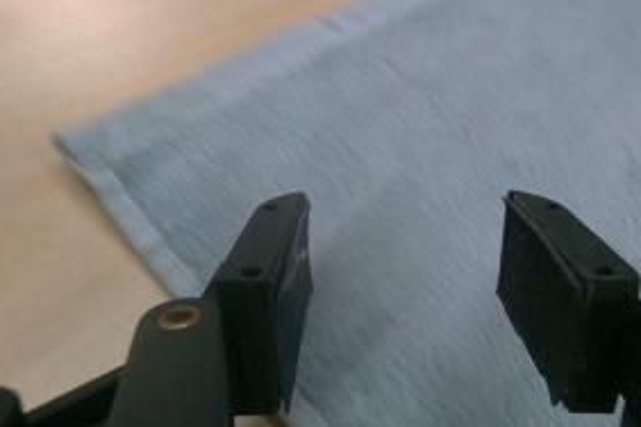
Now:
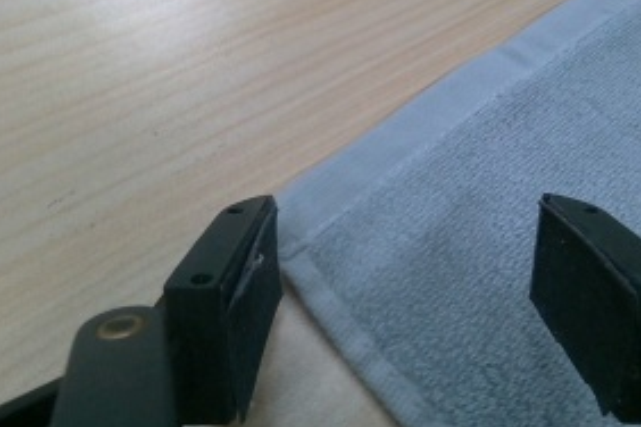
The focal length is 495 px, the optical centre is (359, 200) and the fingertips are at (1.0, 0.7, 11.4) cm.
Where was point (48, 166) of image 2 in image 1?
out of view
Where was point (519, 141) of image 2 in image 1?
[319, 90]
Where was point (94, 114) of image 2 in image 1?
out of view
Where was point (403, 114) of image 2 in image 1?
[221, 65]
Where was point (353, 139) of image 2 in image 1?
[173, 83]
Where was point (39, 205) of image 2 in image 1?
out of view
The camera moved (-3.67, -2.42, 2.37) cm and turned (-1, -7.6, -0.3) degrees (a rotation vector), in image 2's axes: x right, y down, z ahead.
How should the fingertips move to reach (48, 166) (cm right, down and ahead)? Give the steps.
Match in image 1: out of view, so can't triangulate
Depth by eye ≈ 12.9 cm
Right of the camera = (x - centre x) · depth / focal length = (48 - 359) · 12.9 / 495 = -8.1 cm
Down from the camera = (y - centre y) · depth / focal length = (166 - 200) · 12.9 / 495 = -0.9 cm
From the fingertips = (right, down, depth) - fingertips = (-8.1, -0.9, 12.9) - (1.0, 0.7, 11.4) = (-9.1, -1.6, 1.5) cm
Would the fingertips close on that exact spot? no
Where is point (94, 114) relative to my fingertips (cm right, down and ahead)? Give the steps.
Match in image 1: out of view, so can't triangulate
Depth by eye ≈ 13.9 cm
Right of the camera = (x - centre x) · depth / focal length = (94 - 359) · 13.9 / 495 = -7.4 cm
Down from the camera = (y - centre y) · depth / focal length = (114 - 200) · 13.9 / 495 = -2.4 cm
From the fingertips = (right, down, depth) - fingertips = (-7.4, -2.4, 13.9) - (1.0, 0.7, 11.4) = (-8.4, -3.1, 2.5) cm
Would the fingertips close on that exact spot? no
